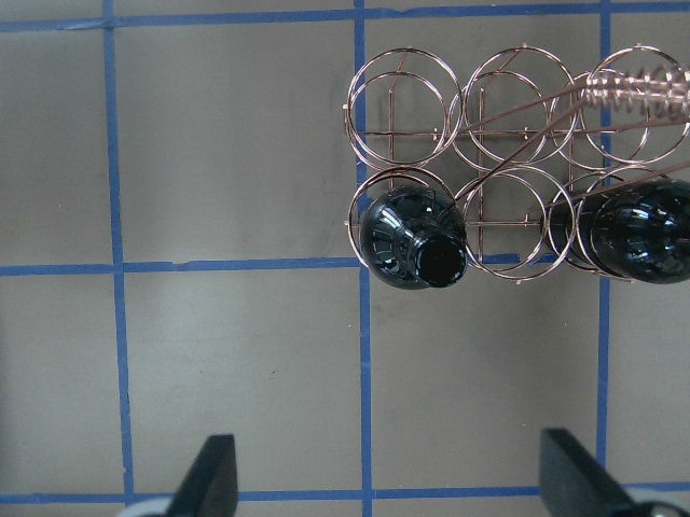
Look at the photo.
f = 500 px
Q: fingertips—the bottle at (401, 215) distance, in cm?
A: 18.3 centimeters.
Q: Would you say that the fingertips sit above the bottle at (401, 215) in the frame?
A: No.
